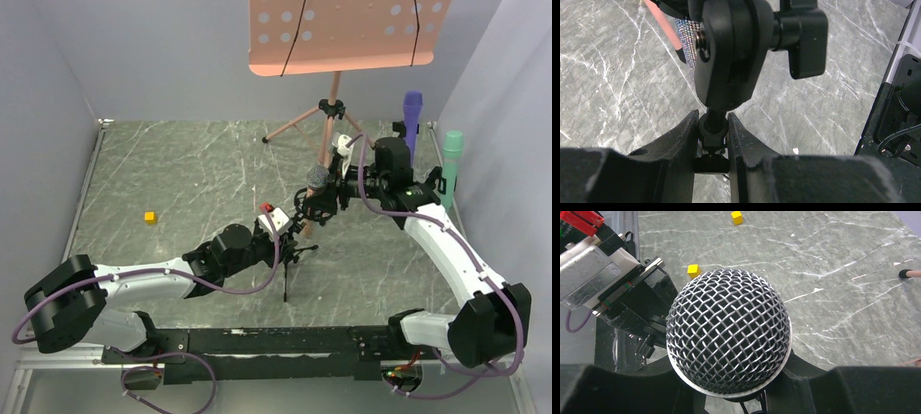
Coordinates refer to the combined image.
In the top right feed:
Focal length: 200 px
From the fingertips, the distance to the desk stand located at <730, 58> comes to 86mm.
